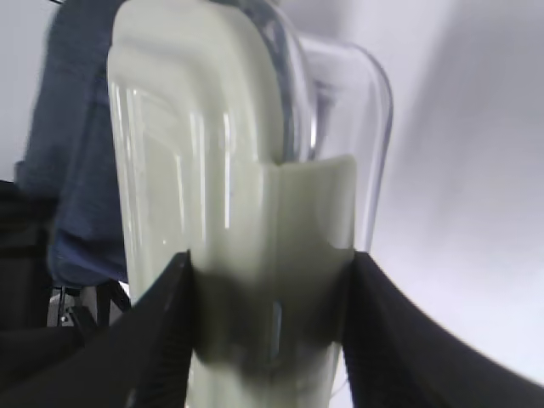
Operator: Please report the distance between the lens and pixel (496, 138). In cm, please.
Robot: 26.2 cm
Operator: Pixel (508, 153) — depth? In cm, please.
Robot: 25.7 cm
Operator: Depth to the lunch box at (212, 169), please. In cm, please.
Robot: 10.2 cm
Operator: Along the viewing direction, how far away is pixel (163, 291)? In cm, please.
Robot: 9.1 cm
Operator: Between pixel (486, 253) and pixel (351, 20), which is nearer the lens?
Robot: Pixel (486, 253)
